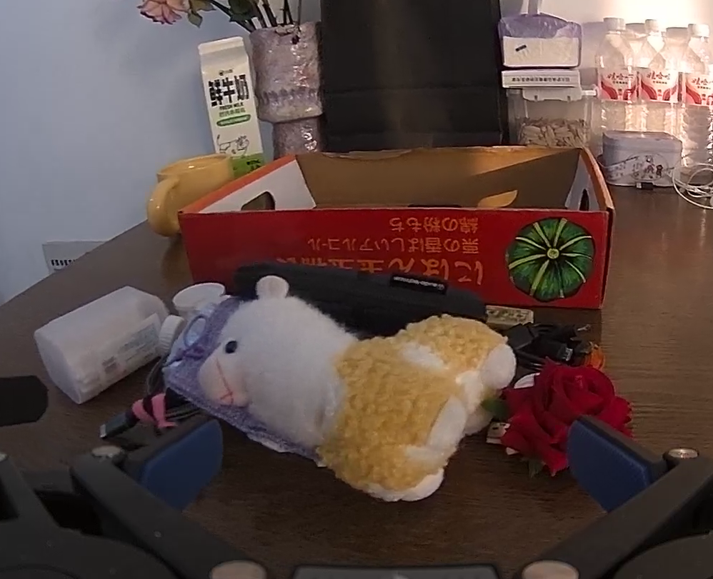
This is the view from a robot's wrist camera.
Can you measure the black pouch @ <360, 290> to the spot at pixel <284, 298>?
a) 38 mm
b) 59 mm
b
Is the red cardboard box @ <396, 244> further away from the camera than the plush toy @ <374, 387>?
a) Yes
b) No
a
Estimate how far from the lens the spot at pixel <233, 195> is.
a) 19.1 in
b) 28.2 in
a
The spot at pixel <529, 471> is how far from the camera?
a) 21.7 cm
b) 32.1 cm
a
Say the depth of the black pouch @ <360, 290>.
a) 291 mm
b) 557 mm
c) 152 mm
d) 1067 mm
a
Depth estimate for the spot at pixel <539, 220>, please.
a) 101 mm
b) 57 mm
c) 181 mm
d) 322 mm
d
